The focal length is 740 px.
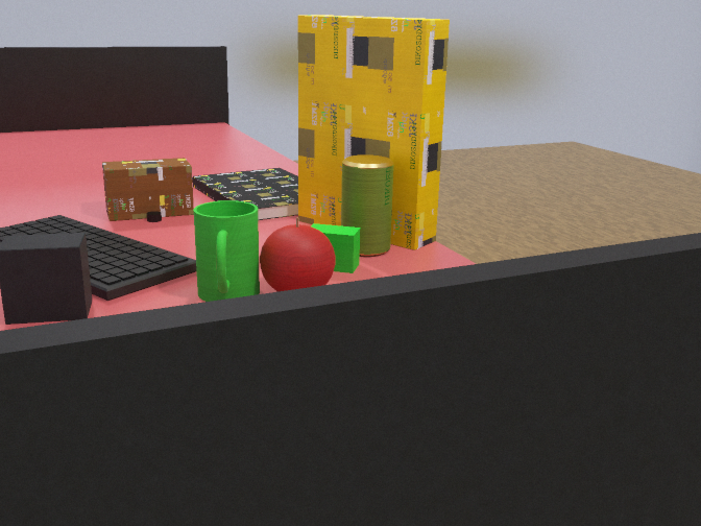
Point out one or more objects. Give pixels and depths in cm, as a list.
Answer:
- mug (227, 249): 78.1 cm
- box (44, 278): 73.1 cm
- can (368, 200): 93.0 cm
- keyboard (106, 256): 89.0 cm

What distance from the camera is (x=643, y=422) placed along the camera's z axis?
0.40 metres

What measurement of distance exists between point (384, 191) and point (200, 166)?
63.1 cm

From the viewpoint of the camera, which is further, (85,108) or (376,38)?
(85,108)

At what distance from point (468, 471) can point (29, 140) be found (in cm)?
158.7

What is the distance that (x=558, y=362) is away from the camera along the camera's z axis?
0.36m

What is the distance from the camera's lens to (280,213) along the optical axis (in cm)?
112.5

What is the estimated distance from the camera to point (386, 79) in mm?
949

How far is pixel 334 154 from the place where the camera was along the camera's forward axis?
1033mm

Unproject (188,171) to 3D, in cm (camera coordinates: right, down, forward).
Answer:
(-24.2, -13.6, 110.5)

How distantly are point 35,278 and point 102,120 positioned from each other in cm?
122.5

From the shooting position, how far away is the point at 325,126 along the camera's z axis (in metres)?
1.03

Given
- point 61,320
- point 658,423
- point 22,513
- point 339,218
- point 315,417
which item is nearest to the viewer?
point 22,513

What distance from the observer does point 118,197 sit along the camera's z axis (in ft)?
3.54

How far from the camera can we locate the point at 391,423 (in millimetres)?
330

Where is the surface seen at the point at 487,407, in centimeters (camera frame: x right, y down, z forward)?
(6.5, 6.8, 35.1)

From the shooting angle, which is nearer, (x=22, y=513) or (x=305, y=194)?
(x=22, y=513)

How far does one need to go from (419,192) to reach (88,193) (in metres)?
0.60
